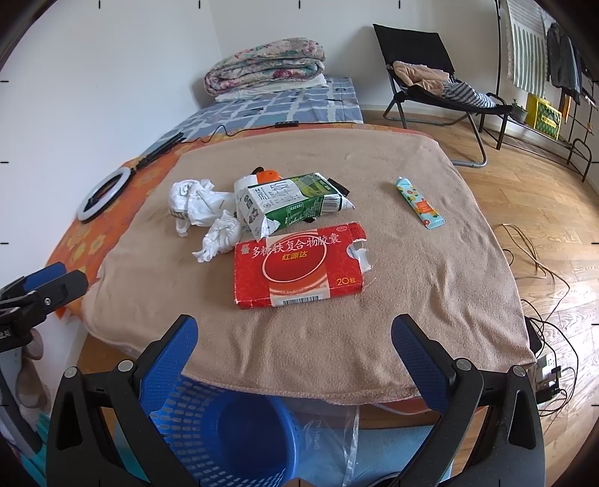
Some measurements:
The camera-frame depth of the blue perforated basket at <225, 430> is 0.382 m.
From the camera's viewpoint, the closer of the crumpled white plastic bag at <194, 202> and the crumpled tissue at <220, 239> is the crumpled tissue.
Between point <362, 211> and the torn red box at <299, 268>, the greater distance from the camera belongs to point <362, 211>.
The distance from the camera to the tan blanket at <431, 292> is 0.225 m.
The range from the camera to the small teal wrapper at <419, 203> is 0.307 m.
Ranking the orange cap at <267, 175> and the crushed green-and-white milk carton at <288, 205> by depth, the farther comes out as the orange cap.
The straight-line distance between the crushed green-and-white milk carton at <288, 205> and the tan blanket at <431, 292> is 0.196 m.
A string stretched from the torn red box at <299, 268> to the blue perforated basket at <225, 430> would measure 0.443 m.
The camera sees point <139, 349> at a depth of 0.220 m.
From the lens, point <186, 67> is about 1.005 m away.
